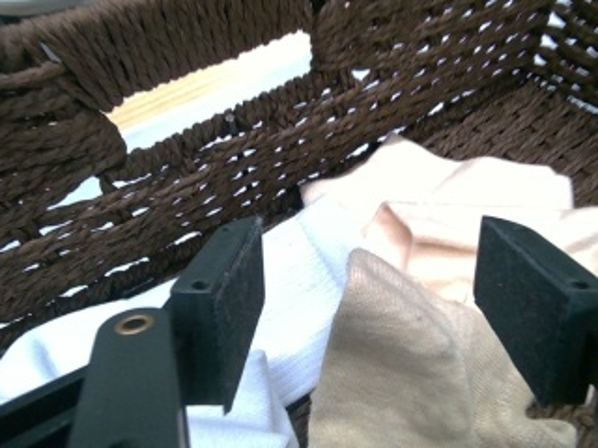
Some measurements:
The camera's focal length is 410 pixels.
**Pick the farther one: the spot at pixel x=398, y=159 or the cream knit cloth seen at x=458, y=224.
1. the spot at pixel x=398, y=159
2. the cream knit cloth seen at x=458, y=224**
1

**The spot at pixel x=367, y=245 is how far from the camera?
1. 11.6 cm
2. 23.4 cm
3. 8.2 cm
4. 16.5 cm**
4

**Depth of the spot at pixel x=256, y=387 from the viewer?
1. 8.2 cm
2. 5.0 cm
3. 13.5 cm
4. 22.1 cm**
3

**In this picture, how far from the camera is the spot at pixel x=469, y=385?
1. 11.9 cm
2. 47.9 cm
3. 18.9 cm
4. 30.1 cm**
1

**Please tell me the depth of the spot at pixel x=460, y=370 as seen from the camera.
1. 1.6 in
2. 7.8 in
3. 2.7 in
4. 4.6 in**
4

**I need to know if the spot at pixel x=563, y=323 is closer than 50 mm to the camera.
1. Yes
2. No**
2

